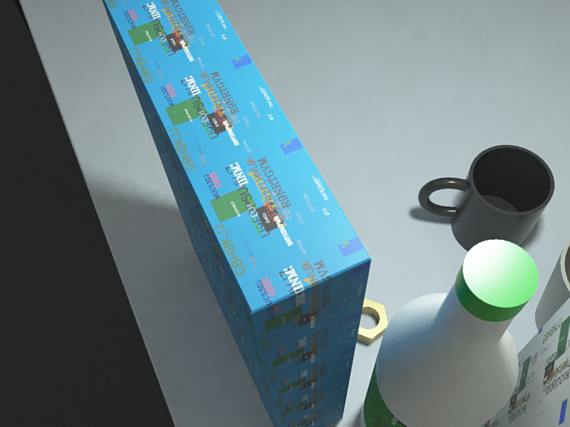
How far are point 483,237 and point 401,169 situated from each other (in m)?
0.118

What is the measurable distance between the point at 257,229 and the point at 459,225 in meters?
0.357

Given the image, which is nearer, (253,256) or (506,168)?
(253,256)

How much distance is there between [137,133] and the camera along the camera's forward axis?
679mm

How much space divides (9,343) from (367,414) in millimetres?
1249

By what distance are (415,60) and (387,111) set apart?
79 millimetres

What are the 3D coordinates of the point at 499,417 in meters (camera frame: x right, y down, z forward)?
(0.147, 0.140, 0.446)

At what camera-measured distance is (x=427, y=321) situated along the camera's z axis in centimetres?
32.8

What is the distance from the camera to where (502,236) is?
0.554m

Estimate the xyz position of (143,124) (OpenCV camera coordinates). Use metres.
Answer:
(-0.149, -0.094, 0.685)

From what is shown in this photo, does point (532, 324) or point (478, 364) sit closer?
point (478, 364)

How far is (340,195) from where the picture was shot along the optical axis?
63.3 cm

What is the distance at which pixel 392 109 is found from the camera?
0.682 metres

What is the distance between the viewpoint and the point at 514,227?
1.769 feet

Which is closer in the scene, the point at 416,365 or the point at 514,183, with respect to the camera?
the point at 416,365

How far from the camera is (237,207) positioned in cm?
27.6

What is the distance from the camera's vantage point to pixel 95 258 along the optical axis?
5.223 ft
